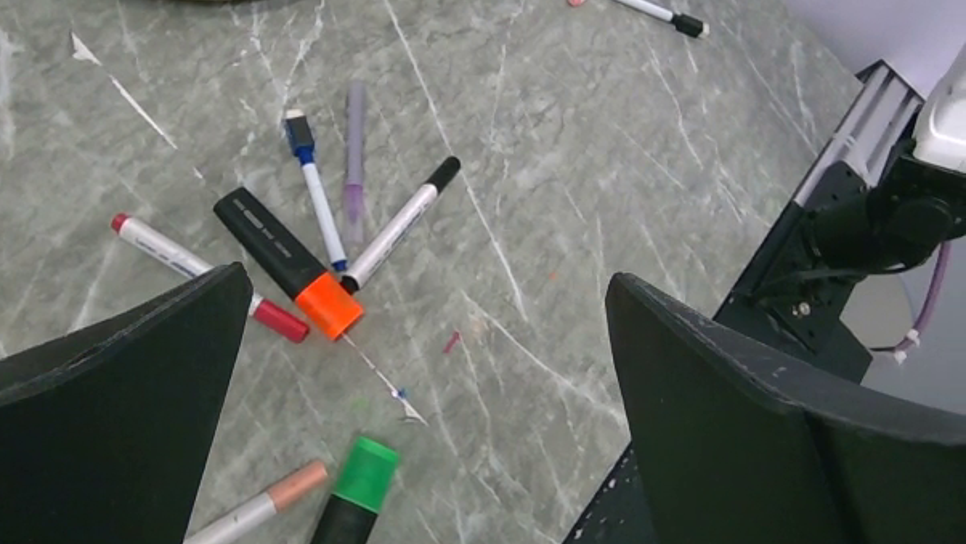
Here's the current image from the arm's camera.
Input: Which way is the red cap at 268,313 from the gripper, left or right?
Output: Left
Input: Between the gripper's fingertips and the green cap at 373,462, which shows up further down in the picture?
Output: The green cap at 373,462
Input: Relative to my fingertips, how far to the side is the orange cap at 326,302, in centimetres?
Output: 6.7 cm to the left
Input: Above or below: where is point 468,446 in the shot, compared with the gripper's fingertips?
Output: Below
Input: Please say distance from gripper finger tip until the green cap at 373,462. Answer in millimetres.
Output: 224 mm
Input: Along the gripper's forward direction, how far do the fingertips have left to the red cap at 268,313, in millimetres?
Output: 97 mm
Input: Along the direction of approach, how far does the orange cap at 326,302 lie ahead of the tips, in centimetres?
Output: 10.6 cm
